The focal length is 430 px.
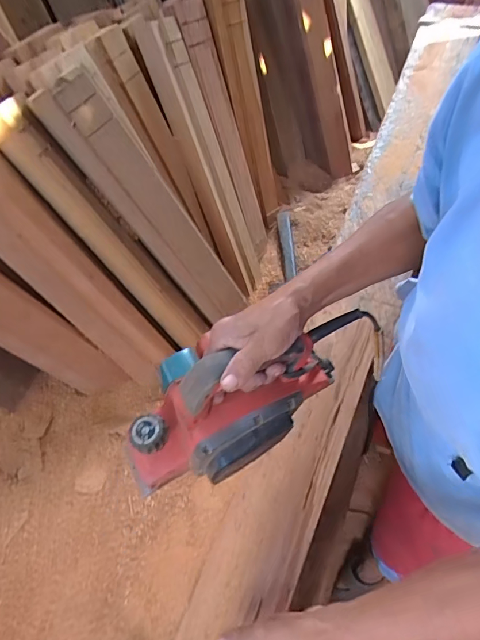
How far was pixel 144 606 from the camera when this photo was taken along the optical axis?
67.6cm

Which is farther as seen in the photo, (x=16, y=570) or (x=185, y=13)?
(x=185, y=13)

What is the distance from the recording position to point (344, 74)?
6.056 feet

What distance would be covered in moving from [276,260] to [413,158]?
17.75 inches

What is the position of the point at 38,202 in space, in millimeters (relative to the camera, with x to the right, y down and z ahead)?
(-333, -196, 716)

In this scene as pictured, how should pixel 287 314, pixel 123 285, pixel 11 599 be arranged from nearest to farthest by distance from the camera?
1. pixel 287 314
2. pixel 11 599
3. pixel 123 285

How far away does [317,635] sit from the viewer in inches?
18.30

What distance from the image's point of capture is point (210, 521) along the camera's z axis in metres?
0.744

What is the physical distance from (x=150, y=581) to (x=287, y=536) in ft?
0.839

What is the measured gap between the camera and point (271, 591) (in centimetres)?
55.5

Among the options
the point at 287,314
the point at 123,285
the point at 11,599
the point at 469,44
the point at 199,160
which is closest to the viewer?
the point at 287,314

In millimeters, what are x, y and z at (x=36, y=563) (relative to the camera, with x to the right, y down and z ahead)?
(-325, 388, 723)

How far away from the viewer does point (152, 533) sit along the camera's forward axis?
75.5cm

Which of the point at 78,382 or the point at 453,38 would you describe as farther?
the point at 453,38

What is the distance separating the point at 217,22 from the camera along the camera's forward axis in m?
0.981

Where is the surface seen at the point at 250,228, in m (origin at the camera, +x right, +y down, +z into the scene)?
(0.030, -0.265, 1.229)

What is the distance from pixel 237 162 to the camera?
115.7 cm

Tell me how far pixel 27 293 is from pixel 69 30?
48.1cm

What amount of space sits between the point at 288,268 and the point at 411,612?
35.27 inches

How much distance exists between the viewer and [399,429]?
0.616 metres

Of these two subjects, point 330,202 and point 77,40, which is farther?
point 330,202

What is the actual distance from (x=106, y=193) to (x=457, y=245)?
2.172 ft

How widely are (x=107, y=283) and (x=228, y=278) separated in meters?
0.285
